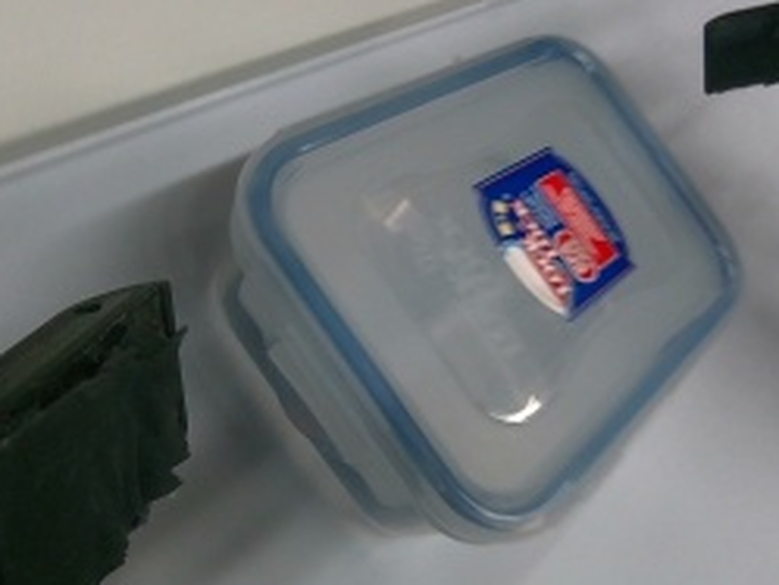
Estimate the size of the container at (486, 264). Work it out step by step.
True size: about 12.4 cm
Edge pixels: (290, 419), (660, 146)
Size in pixels = sqrt((660 - 290)^2 + (419 - 146)^2) = 460 px
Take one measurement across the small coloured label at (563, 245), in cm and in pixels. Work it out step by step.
True size: about 3.5 cm
Edge pixels: (507, 170), (599, 292)
Size in pixels = sqrt((599 - 507)^2 + (292 - 170)^2) = 153 px
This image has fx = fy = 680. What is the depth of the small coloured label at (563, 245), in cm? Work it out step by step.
Depth = focal length * true size / size in pixels = 680 * 3.5 / 153 = 15.6 cm
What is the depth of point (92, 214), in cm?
15.7
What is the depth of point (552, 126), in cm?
17.3
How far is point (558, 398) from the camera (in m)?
0.141
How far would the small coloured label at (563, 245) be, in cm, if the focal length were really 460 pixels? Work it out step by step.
Depth = focal length * true size / size in pixels = 460 * 3.5 / 153 = 10.5 cm
